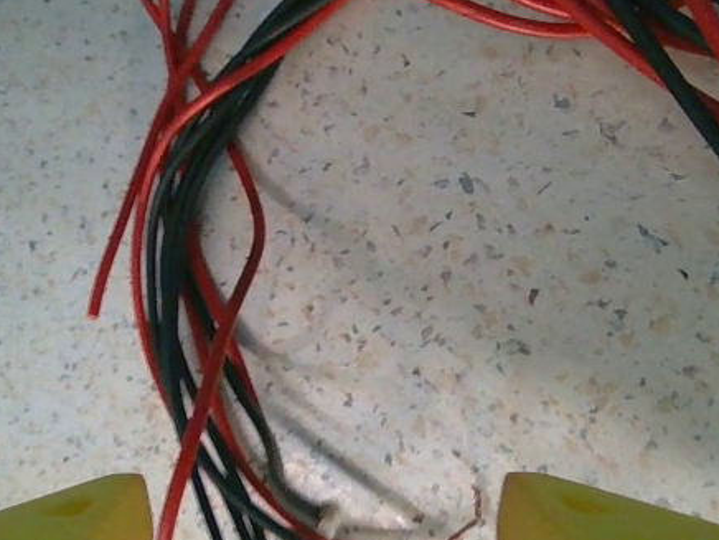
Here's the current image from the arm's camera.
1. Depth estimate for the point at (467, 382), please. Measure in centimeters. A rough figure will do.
15 centimeters
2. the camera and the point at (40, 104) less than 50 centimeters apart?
yes
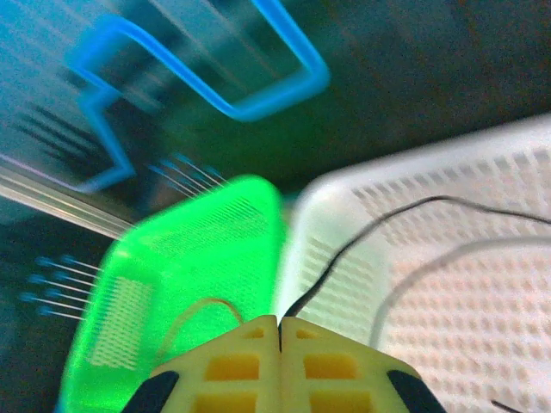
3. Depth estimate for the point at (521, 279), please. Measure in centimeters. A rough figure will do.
25 centimeters
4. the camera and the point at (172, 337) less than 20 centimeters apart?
no
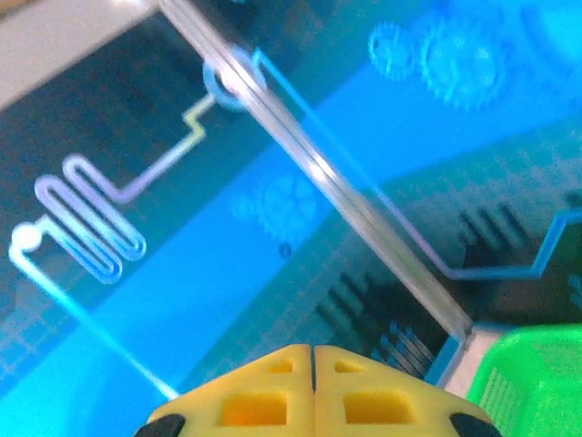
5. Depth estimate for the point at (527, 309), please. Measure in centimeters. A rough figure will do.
79 centimeters
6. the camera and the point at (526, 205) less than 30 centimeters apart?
no
